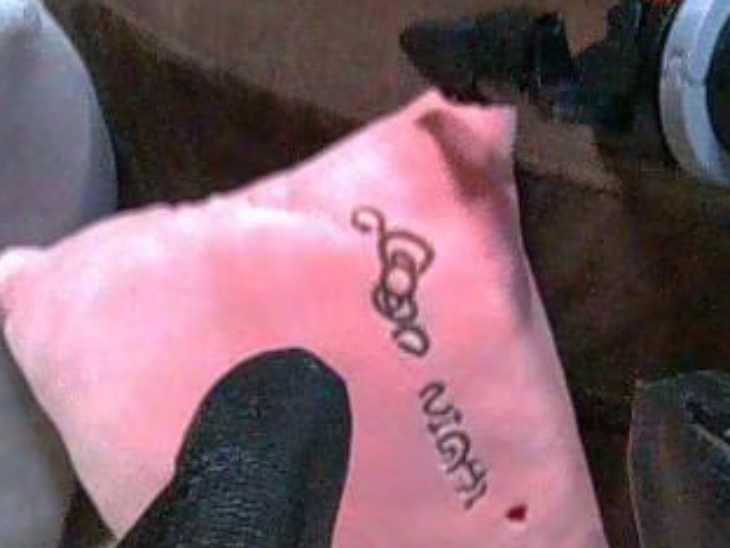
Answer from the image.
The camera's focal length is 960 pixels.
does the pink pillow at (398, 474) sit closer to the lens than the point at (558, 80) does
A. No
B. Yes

A. No

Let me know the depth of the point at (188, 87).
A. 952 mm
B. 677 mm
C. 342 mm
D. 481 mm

D. 481 mm

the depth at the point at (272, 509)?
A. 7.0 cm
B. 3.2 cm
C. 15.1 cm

A. 7.0 cm

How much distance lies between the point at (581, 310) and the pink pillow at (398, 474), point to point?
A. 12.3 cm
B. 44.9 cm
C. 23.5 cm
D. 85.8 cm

A. 12.3 cm

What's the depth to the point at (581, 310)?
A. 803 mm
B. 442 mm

B. 442 mm

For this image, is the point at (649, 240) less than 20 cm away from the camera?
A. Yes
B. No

B. No

